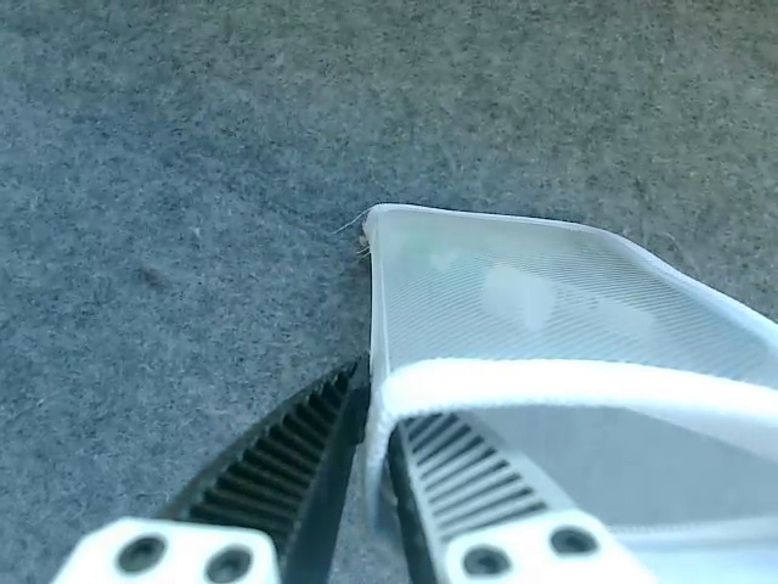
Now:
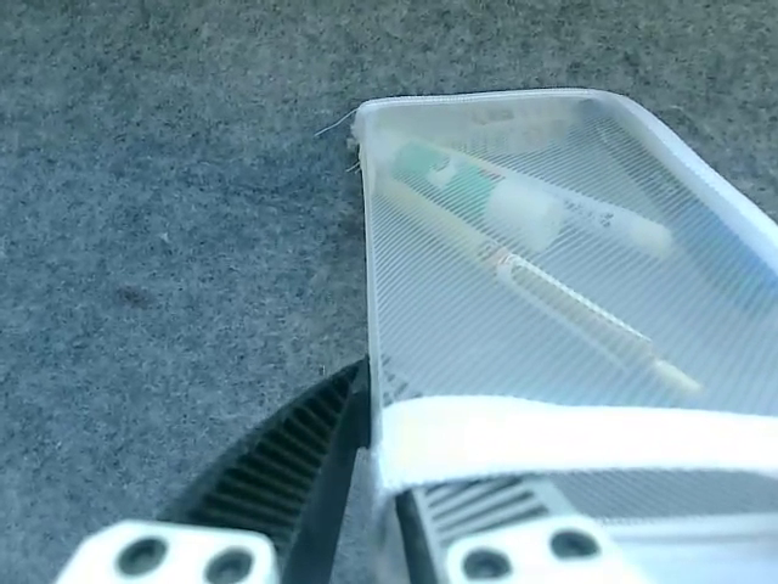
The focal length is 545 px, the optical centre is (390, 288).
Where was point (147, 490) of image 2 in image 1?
[117, 465]
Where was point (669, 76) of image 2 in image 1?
[668, 207]
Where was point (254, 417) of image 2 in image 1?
[239, 418]
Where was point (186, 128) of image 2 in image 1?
[241, 139]
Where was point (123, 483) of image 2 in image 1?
[94, 453]
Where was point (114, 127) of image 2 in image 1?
[174, 120]
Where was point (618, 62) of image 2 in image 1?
[629, 185]
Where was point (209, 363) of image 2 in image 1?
[209, 357]
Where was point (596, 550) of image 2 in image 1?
on the gripper
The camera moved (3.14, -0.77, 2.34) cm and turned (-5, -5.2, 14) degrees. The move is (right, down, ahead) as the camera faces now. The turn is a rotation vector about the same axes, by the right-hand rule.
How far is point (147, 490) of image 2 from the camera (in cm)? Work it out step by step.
In image 1: (117, 465)
Lens distortion: small
Without the rotation = (117, 465) rotated by (5, 5.2, -14) degrees = (224, 459)
Parallax in x = 224 − 147 = 77 px
Pixels from centre = 224 − 390 = -166 px
Depth = (focal length × move right − pixels from centre × move ahead) / parallax = (545 × 3.14 − (-166) × 2.34) / 77 = (1711.3 − (-388.44)) / 77 = 2099.74 / 77 = 27.3 cm
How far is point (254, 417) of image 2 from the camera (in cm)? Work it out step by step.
In image 1: (239, 418)
Lens distortion: small
Without the rotation = (239, 418) rotated by (5, 5.2, -14) degrees = (322, 393)
Parallax in x = 322 − 254 = 68 px
Pixels from centre = 322 − 390 = -68 px
Depth = (focal length × move right − pixels from centre × move ahead) / parallax = (545 × 3.14 − (-68) × 2.34) / 68 = (1711.3 − (-159.12)) / 68 = 1870.42 / 68 = 27.5 cm
